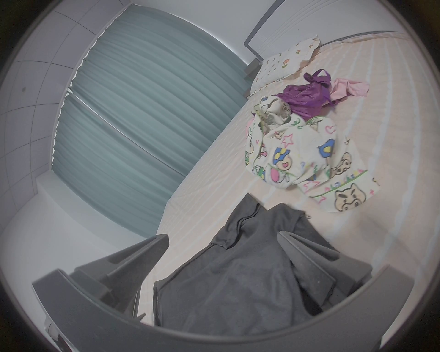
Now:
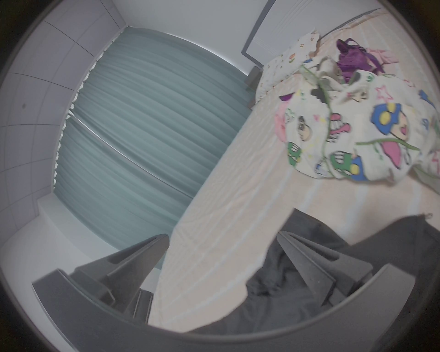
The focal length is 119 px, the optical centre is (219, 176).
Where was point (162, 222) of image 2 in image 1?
[156, 196]
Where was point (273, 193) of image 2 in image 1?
[235, 180]
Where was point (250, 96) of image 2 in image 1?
[247, 85]
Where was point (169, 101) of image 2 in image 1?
[168, 85]
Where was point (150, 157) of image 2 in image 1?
[148, 137]
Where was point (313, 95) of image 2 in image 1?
[259, 126]
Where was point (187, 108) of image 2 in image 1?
[185, 92]
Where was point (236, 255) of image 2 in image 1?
[208, 216]
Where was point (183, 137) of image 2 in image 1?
[180, 119]
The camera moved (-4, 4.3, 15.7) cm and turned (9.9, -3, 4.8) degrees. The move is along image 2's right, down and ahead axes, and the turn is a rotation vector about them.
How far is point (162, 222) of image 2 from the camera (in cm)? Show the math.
Match in image 1: (156, 196)
Lens distortion: too large to triangulate
Estimated depth: about 151.7 cm
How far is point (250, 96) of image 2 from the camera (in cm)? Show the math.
Match in image 1: (247, 85)
Lens distortion: too large to triangulate
Estimated depth: about 134.9 cm
